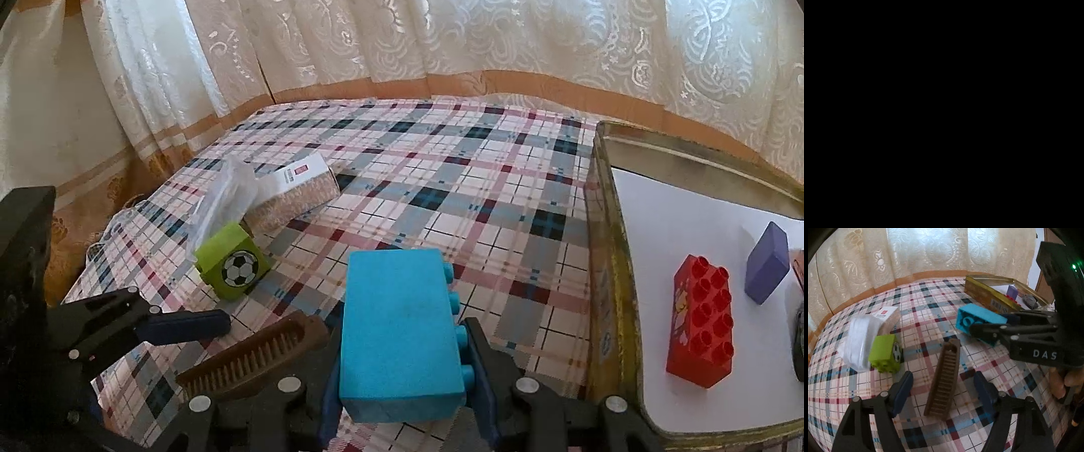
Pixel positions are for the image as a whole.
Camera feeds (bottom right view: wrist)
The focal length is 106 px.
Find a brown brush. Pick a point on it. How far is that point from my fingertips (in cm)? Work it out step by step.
Where the fingertips would meet: pixel (942, 373), depth ≈ 13.1 cm
Brown brush: pixel (944, 380), depth ≈ 10.8 cm
Forward = object depth − fingertip depth = 10.8 − 13.1 = -2.3 cm
Right of the fingertips ≈ 0.2 cm
Down from the fingertips ≈ 0.2 cm
Total distance = √(forward² + right² + down²) = √((-2.3)² + 0.2² + 0.2²) = 2.3 cm
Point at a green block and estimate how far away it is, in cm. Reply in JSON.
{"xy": [885, 353], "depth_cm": 10.7}
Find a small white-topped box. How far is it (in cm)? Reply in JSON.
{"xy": [889, 314], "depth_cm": 16.3}
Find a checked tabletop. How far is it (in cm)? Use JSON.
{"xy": [920, 311], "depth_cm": 20.5}
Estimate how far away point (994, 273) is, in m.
0.377
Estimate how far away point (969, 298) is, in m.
0.248
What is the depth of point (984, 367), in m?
0.129
